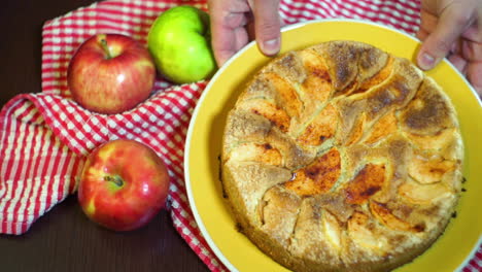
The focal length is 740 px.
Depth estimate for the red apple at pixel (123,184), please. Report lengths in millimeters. Maybe 618 mm.
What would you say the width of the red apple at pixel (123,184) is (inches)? Around 3.0 in, I'd say.
